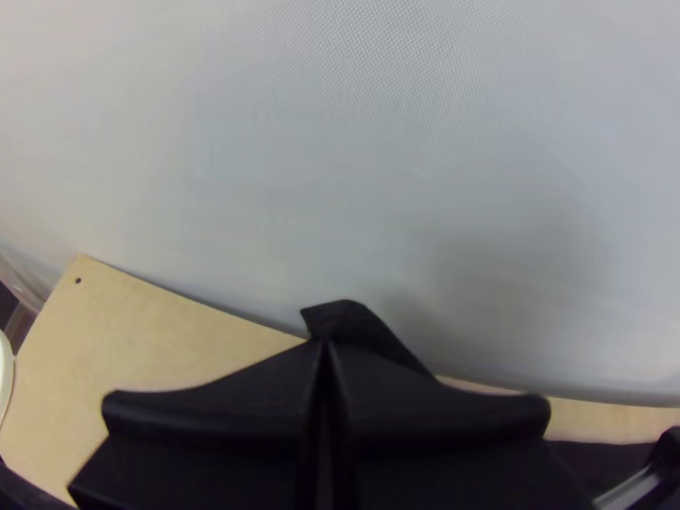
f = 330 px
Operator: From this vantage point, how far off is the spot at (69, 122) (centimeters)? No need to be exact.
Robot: About 13cm.
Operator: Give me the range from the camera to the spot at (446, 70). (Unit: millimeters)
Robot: Roughly 98mm.
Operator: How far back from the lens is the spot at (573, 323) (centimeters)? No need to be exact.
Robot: That's 19cm.
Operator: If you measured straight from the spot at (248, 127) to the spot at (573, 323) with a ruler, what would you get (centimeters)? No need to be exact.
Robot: My estimate is 24cm.
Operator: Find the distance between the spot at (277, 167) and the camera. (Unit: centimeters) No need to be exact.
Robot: About 15cm from the camera.
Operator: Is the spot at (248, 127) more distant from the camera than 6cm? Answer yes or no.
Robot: yes
